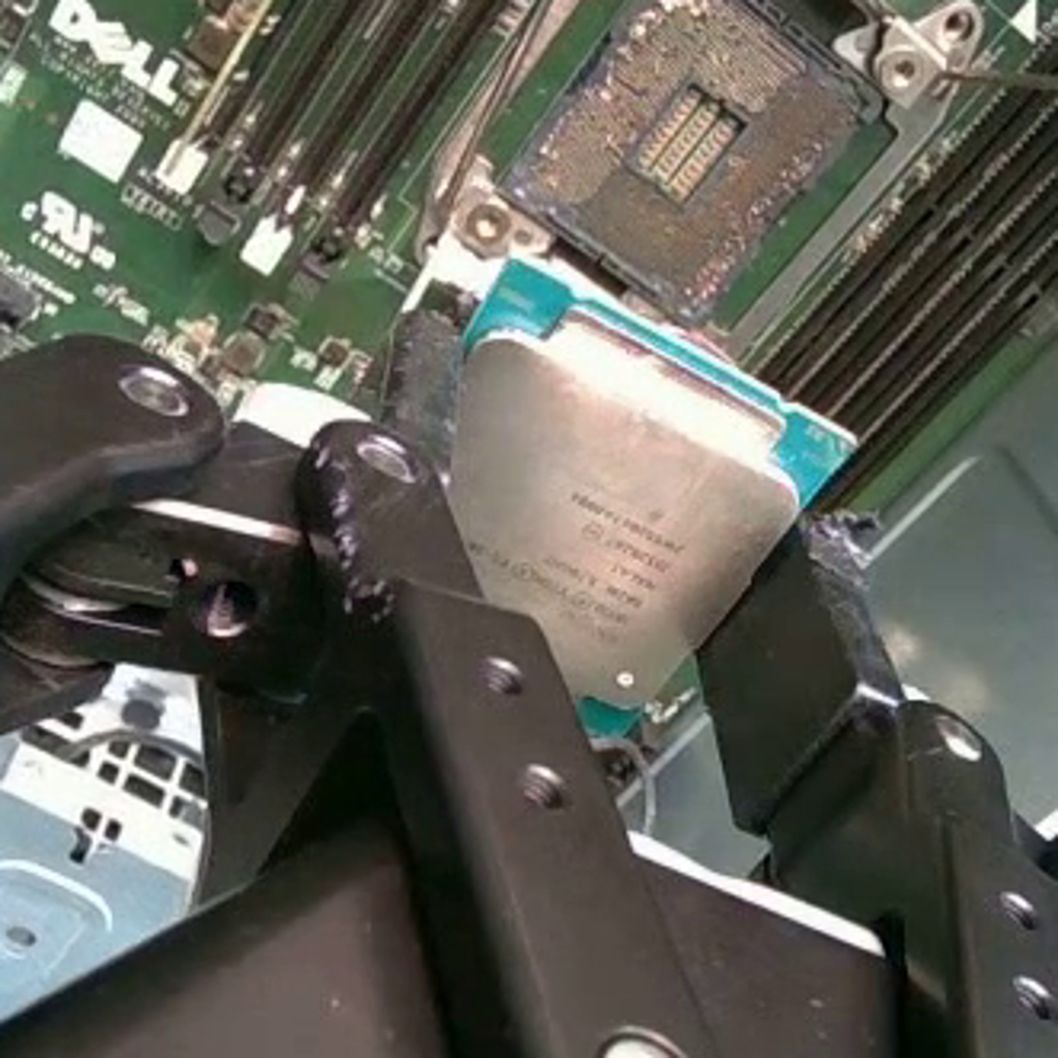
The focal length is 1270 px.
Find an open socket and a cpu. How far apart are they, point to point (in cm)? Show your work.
Open socket: at (701, 110), depth ≈ 24.5 cm
Cpu: at (618, 541), depth ≈ 14.8 cm
Difference across the image ≈ 8.8 cm
Depth difference = 24.5 − 14.8 = 9.7 cm
Distance = √(difference across the image² + depth difference²) = √(8.8² + 9.7²) = 13.1 cm
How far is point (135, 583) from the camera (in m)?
0.104
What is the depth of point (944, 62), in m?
0.240
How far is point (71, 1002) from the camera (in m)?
0.061
